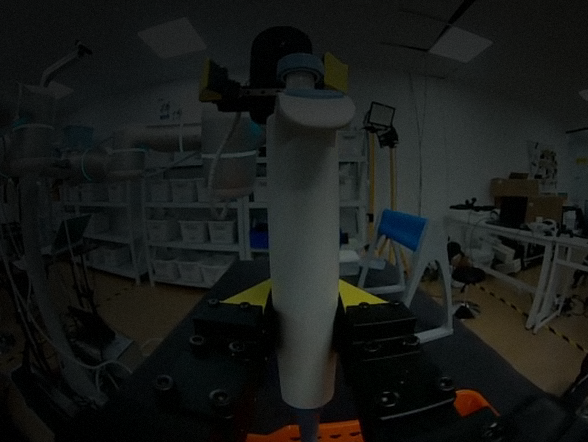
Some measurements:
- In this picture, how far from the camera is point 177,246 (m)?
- 2.32 metres
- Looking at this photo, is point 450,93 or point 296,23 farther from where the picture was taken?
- point 450,93
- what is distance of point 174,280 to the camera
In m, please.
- 2.36 metres
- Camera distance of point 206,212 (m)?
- 2.70 metres
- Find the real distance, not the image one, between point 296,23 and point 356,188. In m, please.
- 1.84 metres
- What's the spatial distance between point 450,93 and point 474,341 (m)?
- 3.42 metres
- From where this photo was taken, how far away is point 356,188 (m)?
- 2.56 metres
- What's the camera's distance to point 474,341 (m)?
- 0.35 metres
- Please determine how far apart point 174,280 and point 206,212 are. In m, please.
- 0.89 metres
